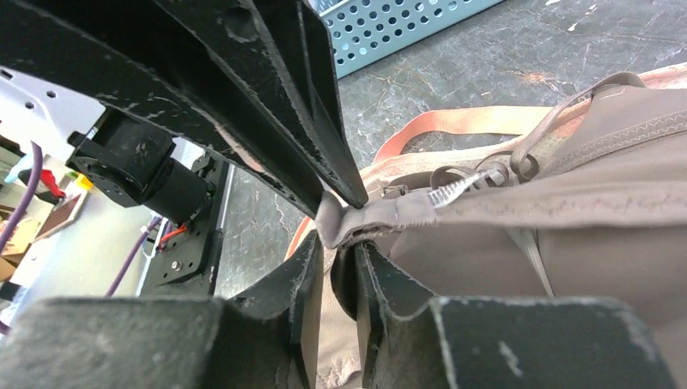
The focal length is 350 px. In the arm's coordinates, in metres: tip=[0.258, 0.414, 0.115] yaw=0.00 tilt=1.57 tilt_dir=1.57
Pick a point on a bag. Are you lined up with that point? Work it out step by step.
Bag: at (544, 214)
Where the gripper would land, going straight down: (338, 235)
Gap right in the image ≈ 0.080 m
Gap up in the image ≈ 0.008 m
Image right, in the arm's axes = (cos(yaw), sin(yaw)) = (cos(0.00), sin(0.00)) = (1.000, 0.000)
Image up, in the arm's axes = (-sin(yaw), cos(yaw)) = (0.000, 1.000)
Move = gap right × image right + gap up × image up = 0.080 × (1.000, 0.000) + 0.008 × (0.000, 1.000) = (0.080, 0.008) m
Target = tip + move = (0.258, 0.414) + (0.080, 0.008) = (0.338, 0.422) m
Distance to move = √(0.080² + 0.008²) = 0.080 m
Lined up (within 0.02 m)? 0.080 ≥ 0.02, so no
